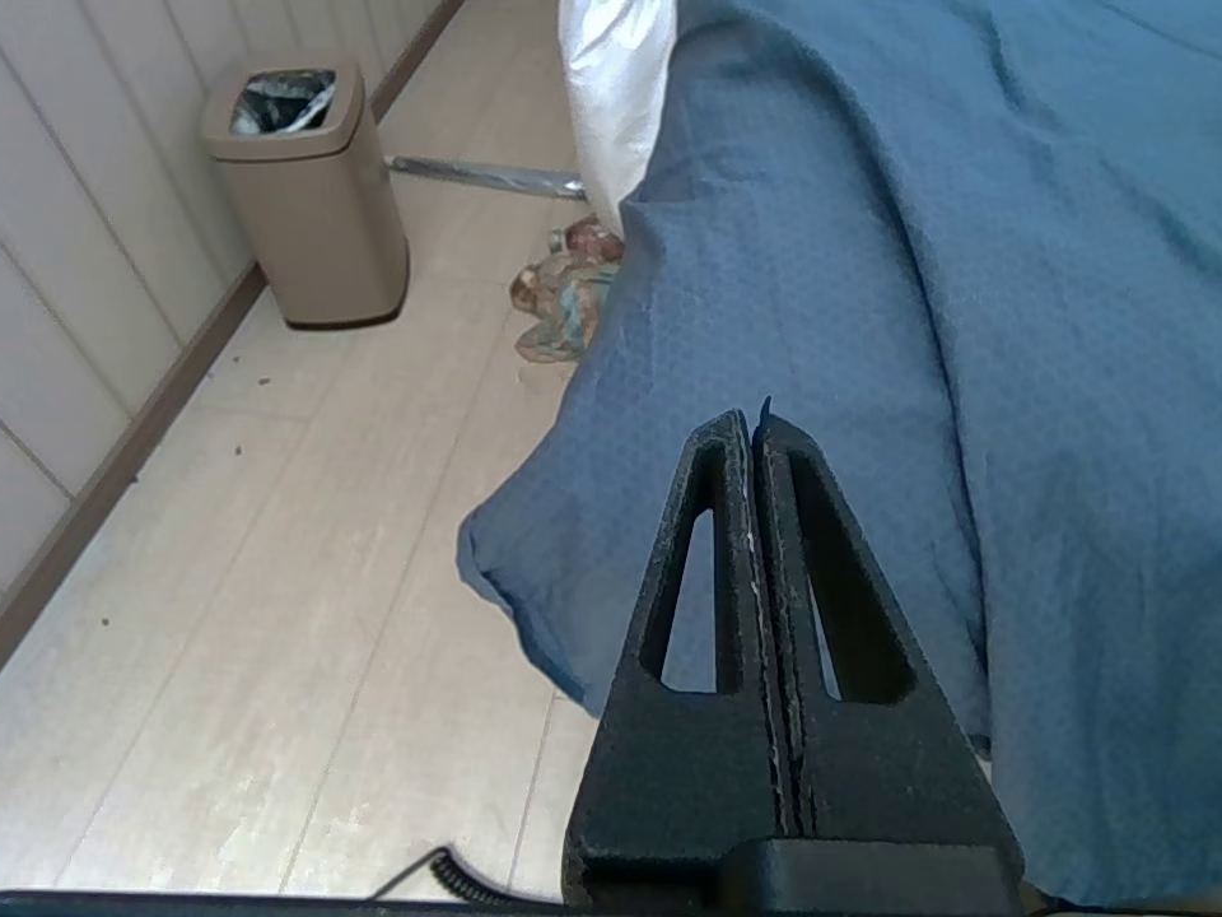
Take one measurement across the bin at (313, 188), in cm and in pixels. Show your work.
Physical size ≈ 19.9 cm
Edge pixels: (236, 211), (386, 168)
Size in the image = √((386 - 236)² + (211 - 168)²) = 156 px
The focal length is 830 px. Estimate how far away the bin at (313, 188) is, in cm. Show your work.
Depth = focal length × physical size / size in the image = 830 × 19.9 / 156 = 105.9 cm
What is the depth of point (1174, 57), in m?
0.489
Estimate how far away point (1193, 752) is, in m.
0.370
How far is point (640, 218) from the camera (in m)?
0.408
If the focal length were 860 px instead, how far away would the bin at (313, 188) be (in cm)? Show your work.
Depth = focal length × physical size / size in the image = 860 × 19.9 / 156 = 109.7 cm
